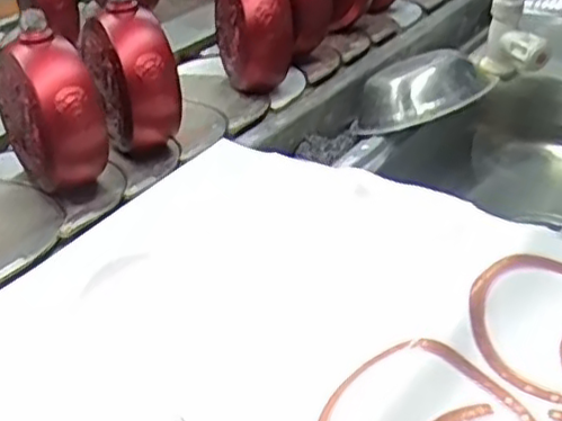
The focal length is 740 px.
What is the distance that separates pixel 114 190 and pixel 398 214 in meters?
0.256

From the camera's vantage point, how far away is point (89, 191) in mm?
670

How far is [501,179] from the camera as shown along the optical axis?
3.109ft

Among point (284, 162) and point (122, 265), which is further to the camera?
point (284, 162)

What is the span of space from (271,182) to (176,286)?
14.8cm

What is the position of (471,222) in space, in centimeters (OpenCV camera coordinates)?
(15.7, 1.0, 62.4)

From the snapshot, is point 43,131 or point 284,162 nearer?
point 43,131

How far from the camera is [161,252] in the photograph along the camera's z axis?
626 mm

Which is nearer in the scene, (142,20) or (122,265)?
(122,265)

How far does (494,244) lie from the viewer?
62.0 centimetres

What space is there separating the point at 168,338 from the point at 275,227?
14.5 centimetres

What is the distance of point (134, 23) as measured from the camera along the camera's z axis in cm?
69.5

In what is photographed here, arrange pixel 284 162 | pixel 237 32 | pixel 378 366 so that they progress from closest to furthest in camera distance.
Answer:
pixel 378 366 → pixel 284 162 → pixel 237 32

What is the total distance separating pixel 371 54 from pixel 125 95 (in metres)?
0.402

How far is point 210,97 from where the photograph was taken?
85.8cm

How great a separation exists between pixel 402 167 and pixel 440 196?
0.163 metres

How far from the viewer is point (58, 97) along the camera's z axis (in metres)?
0.599

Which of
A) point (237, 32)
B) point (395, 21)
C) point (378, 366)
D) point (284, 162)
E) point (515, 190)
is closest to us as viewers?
point (378, 366)

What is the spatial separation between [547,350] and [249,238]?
265 millimetres

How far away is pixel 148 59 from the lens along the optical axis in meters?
0.666

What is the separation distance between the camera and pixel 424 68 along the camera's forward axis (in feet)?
2.784

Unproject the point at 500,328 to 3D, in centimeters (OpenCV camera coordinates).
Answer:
(17.7, 9.5, 61.0)

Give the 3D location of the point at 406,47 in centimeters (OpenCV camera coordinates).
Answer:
(18.2, -23.8, 109.3)
